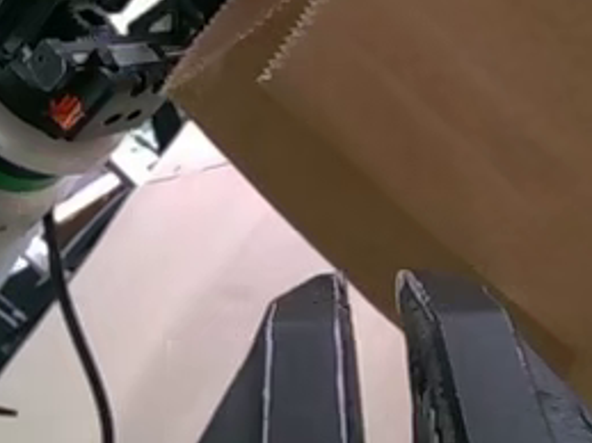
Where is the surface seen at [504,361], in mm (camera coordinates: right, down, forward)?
(17, 12, 76)

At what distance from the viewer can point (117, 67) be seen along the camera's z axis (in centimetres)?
25.5

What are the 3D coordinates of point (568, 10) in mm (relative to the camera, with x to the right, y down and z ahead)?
(51, -39, 169)

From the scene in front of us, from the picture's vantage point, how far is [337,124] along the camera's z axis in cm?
15.6

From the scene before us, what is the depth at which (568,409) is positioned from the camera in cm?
7.2

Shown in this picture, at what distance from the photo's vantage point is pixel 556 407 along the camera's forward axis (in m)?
0.072

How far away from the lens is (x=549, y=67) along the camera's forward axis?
0.168 meters

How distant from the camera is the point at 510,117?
16.6 centimetres

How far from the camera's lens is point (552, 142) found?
16.9 cm

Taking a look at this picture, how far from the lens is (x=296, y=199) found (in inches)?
7.19

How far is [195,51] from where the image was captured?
0.622ft

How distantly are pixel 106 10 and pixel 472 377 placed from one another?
0.210 meters

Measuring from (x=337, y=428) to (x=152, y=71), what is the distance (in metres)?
0.211

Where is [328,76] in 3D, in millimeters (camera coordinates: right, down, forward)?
(5, -24, 154)
